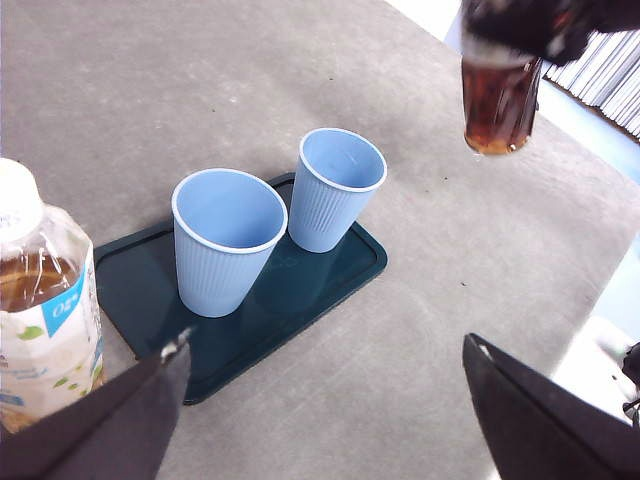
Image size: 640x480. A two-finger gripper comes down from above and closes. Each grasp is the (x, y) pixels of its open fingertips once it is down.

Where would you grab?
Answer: [[166, 216], [283, 243]]

